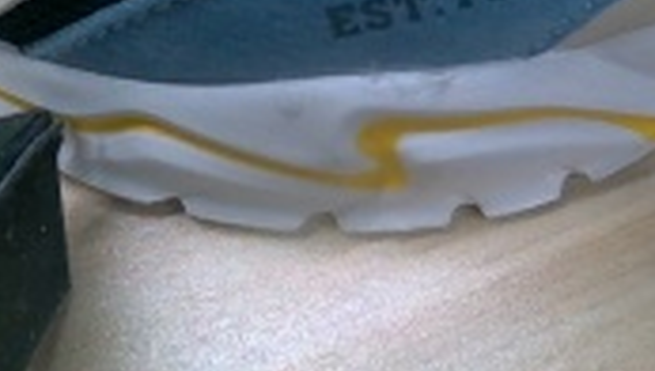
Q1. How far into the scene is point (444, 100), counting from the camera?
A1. The depth is 8.6 cm.

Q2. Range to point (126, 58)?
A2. Somewhere near 8.5 cm.

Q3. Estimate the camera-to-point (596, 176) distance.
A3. Approximately 10.5 cm.

